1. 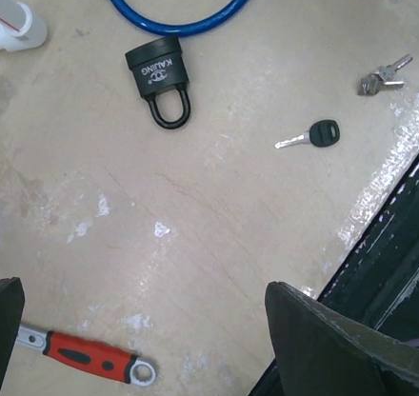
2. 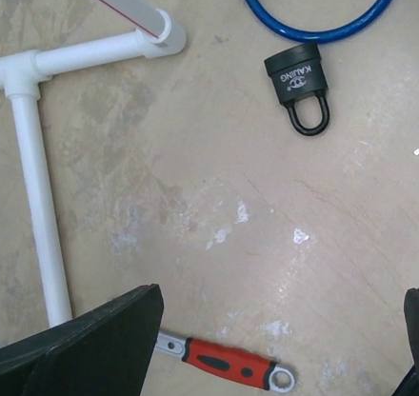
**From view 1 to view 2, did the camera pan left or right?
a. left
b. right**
a. left

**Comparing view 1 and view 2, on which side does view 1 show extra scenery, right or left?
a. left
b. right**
b. right

